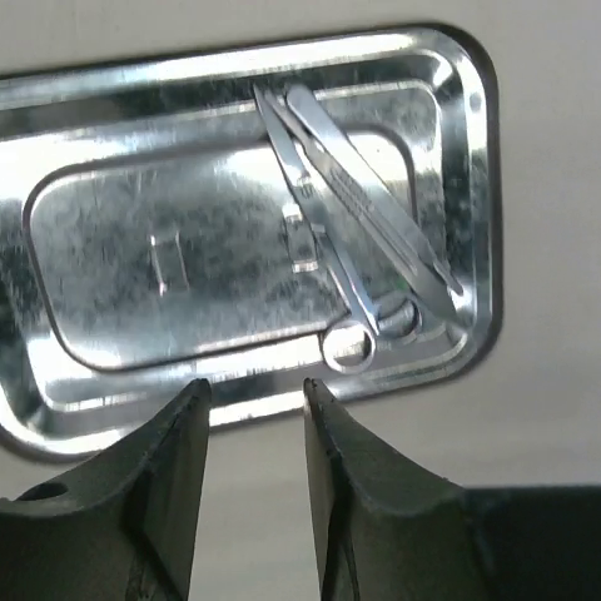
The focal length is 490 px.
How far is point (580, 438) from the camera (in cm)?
28.1
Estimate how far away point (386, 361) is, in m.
0.246
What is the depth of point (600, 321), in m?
0.263
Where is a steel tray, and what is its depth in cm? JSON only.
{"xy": [117, 251], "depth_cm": 21.3}
